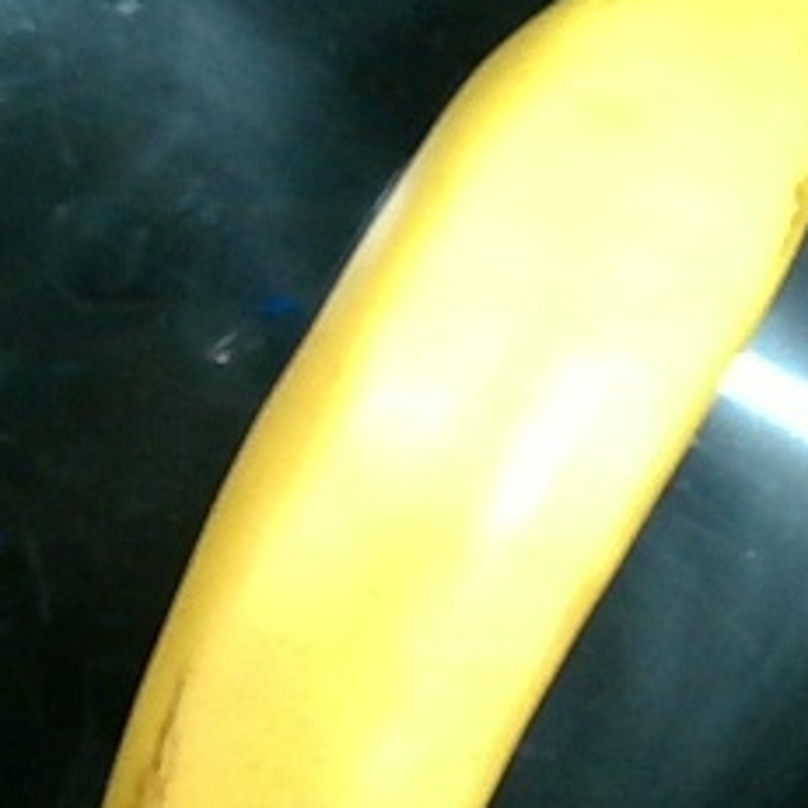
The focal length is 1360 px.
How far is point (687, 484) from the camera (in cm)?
18.3
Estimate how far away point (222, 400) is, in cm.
18.1
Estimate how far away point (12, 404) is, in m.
0.18
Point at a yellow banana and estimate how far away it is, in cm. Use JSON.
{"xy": [480, 417], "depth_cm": 11.3}
